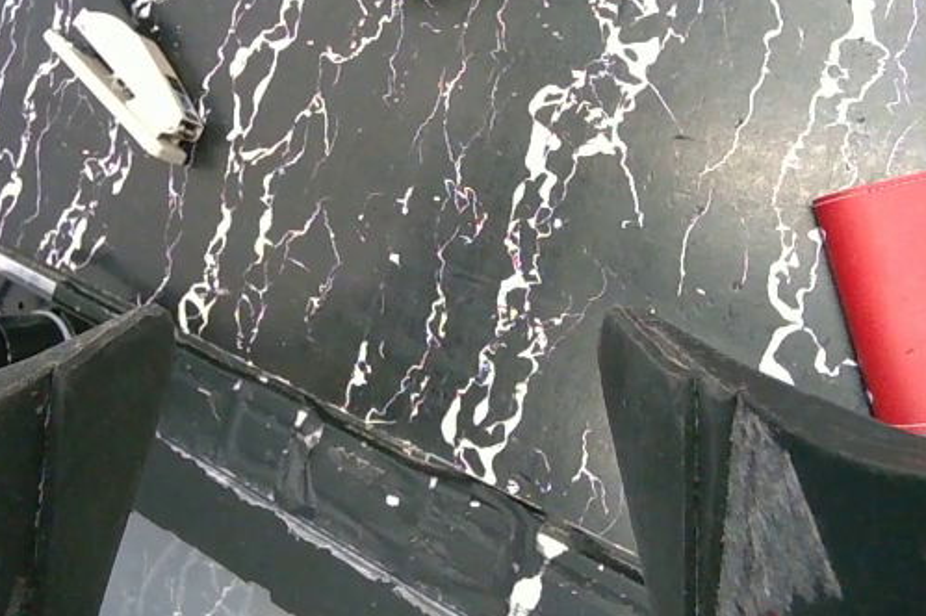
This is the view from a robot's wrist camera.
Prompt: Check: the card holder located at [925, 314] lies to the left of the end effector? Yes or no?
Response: No

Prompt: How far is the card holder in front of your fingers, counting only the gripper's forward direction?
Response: 3.1 inches

